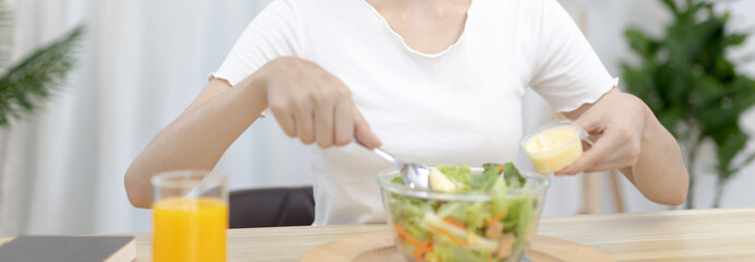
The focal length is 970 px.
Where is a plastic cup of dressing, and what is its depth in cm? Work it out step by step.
Location: (554, 145)
Edges: (529, 156), (586, 132)
Apparent span = sqrt((586 - 529)^2 + (156 - 132)^2) = 62 px
True span ≈ 6.4 cm
Distance from the camera = focal length * true span / apparent span = 970 * 6.4 / 62 = 100.1 cm
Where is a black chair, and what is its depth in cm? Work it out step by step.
Location: (272, 207)
Edges: (229, 211), (313, 205)
Apparent span = sqrt((313 - 229)^2 + (211 - 205)^2) = 84 px
True span ≈ 12.5 cm
Distance from the camera = focal length * true span / apparent span = 970 * 12.5 / 84 = 144.3 cm
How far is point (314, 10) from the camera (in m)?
1.275
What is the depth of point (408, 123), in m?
1.227
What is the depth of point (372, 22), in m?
1.269
